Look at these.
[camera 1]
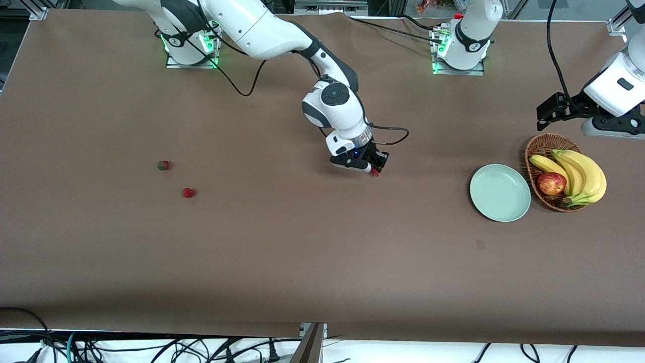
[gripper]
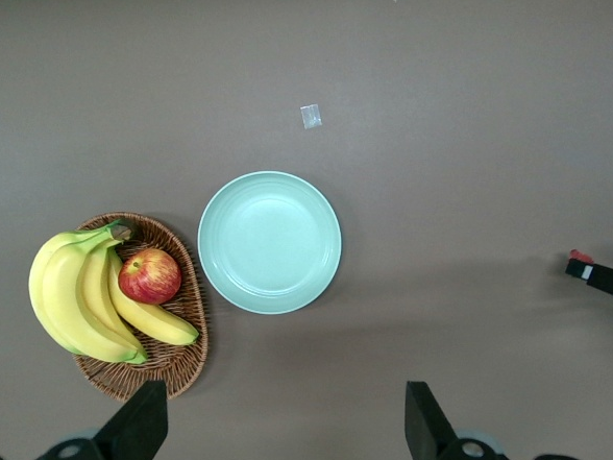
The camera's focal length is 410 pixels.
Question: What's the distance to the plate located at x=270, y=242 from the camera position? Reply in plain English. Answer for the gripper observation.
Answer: Depth: 570 millimeters.

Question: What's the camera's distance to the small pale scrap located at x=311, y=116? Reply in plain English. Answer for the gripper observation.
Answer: Roughly 557 millimeters from the viewpoint.

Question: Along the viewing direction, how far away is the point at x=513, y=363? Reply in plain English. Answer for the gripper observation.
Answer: Maybe 566 millimeters.

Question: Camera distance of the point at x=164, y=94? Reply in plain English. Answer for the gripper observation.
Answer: It's roughly 569 millimeters from the lens.

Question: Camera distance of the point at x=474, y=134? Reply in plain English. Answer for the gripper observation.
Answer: Its depth is about 542 millimeters.

